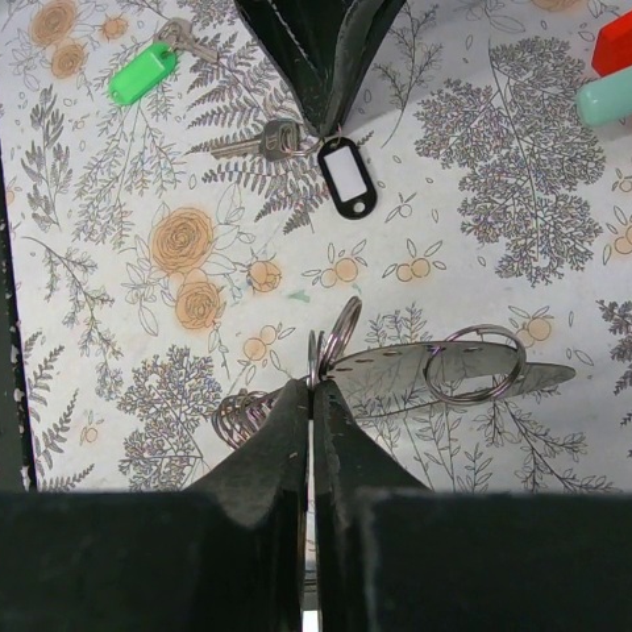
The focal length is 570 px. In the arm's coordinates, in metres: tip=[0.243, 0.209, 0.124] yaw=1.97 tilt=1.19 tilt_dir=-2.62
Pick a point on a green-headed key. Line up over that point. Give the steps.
Green-headed key: at (152, 65)
Going straight down, the gripper lands at: (390, 436)
Error right in the image ≈ -0.137 m
Error up in the image ≈ 0.230 m
Image right, in the arm's axes = (cos(yaw), sin(yaw)) = (cos(1.97), sin(1.97)) = (-0.389, 0.921)
Image up, in the arm's axes = (-sin(yaw), cos(yaw)) = (-0.921, -0.389)
Move = error right · image right + error up · image up = -0.137 · (-0.389, 0.921) + 0.230 · (-0.921, -0.389) = (-0.159, -0.216) m
Goal = tip + move = (0.243, 0.209) + (-0.159, -0.216) = (0.084, -0.007) m
Length of the move = √((-0.159)² + (-0.216)²) = 0.268 m
Lined up to begin with (within 0.02 m)? 0.268 ≥ 0.02, so no
